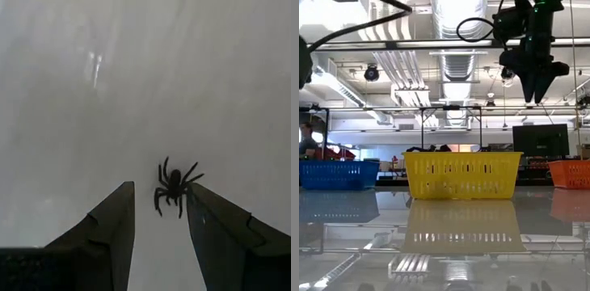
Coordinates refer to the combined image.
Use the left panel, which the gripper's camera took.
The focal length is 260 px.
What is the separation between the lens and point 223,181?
0.538ft

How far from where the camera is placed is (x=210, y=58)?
5.79 inches

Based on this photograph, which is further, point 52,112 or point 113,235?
point 52,112

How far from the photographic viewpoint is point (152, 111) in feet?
0.460

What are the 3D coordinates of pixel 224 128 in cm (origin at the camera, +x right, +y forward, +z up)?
(4.7, 15.8, 1.0)

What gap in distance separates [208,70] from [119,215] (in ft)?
0.345

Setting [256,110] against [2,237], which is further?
[256,110]

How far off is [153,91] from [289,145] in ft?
0.345

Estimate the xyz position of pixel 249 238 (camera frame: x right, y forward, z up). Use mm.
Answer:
(25, 63, -22)

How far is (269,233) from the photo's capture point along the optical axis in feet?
0.216

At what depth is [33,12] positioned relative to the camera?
0.372 ft

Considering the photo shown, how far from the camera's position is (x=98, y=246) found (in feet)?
0.186

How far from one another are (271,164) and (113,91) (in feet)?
0.383

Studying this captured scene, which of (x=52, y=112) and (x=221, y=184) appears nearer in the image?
(x=52, y=112)

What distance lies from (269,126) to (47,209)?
14.2cm

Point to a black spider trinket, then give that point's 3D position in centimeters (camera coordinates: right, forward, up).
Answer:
[174,188], at (1.6, 15.2, -2.5)

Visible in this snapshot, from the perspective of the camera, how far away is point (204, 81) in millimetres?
148

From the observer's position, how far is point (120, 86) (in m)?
0.132
